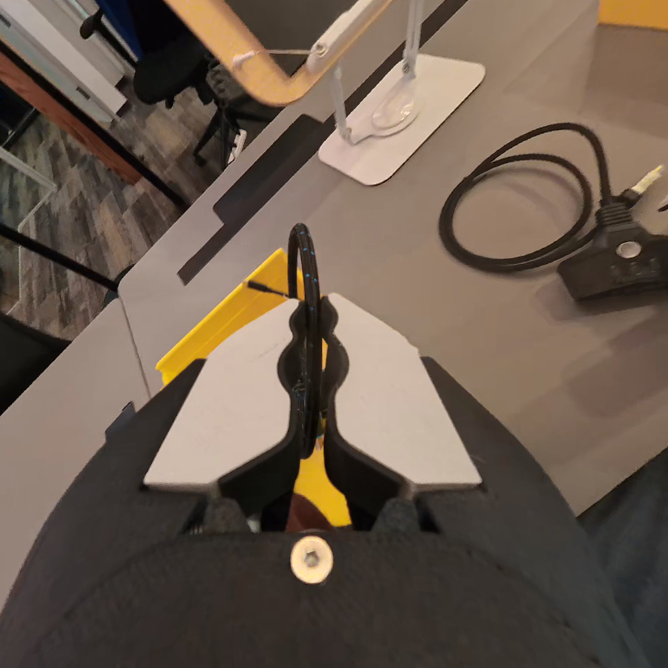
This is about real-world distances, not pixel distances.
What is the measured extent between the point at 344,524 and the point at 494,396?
19.5 cm

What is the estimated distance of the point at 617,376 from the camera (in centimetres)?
29.7

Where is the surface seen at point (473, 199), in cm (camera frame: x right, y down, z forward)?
(16.7, -16.5, 41.3)

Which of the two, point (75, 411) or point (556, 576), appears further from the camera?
point (75, 411)

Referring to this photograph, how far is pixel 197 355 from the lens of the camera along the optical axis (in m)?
0.410

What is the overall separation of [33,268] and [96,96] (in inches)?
66.83

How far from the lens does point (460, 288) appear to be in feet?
1.246

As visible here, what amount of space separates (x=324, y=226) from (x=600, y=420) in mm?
392

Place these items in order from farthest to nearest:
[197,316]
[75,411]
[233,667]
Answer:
[75,411] → [197,316] → [233,667]

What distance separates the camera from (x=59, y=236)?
2.727m

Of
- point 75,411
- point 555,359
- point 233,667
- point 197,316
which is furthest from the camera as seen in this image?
point 75,411

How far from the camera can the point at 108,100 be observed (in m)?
3.013

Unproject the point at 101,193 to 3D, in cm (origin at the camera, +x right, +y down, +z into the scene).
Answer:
(-197.6, -119.3, 268.3)

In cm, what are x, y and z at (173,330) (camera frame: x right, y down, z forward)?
(-28.1, -0.7, 56.5)

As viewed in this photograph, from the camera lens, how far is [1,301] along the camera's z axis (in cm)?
276.3

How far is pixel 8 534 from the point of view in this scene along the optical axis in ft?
1.851

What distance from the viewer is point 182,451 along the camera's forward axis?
68mm

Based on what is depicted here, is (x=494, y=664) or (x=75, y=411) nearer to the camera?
(x=494, y=664)

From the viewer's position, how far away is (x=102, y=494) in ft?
0.195

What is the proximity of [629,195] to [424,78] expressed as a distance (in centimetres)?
35.9

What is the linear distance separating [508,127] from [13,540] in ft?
3.273

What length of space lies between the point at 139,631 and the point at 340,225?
1.605 feet

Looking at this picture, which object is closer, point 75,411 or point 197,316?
point 197,316
